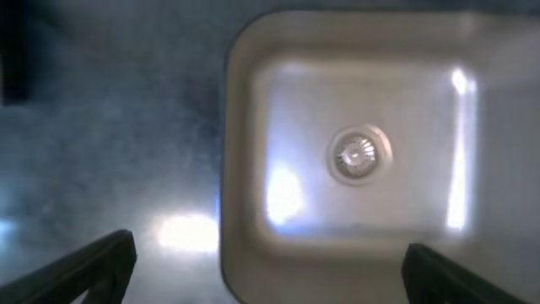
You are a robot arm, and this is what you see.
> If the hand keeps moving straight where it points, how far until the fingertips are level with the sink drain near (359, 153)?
The along-axis distance from the fingertips to the sink drain near (359, 153) works out to 225 millimetres.
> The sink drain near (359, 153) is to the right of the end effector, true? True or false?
True
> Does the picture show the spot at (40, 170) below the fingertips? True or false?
False.
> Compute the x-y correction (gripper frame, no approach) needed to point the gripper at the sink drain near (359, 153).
The sideways and vertical offset from the gripper's axis to the sink drain near (359, 153) is 105 millimetres right and 84 millimetres down.
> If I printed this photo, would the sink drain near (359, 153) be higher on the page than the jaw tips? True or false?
True.
